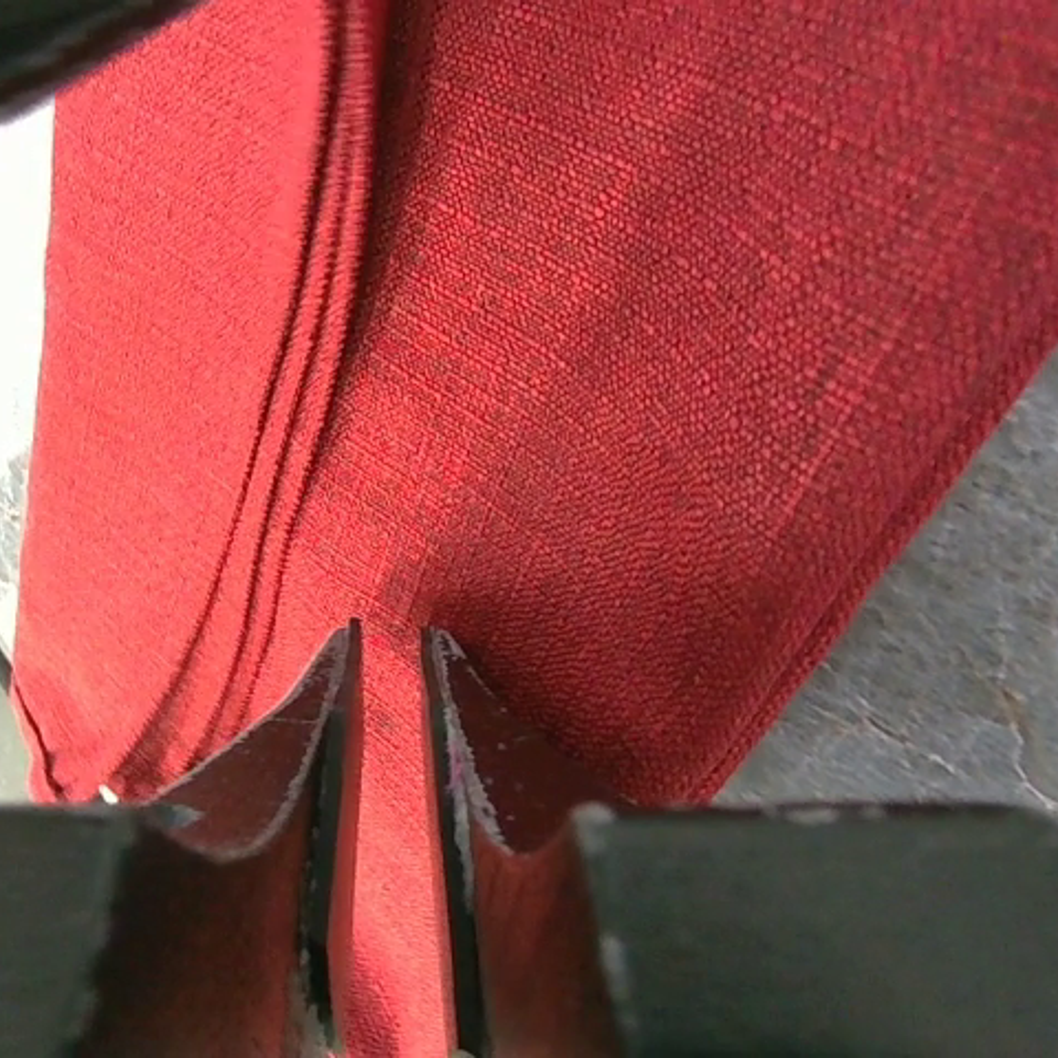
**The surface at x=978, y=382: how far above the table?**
It's 0.0 cm up.

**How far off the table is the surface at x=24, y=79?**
It's 7.7 cm up.

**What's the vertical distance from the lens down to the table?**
The camera is at 10.7 cm.

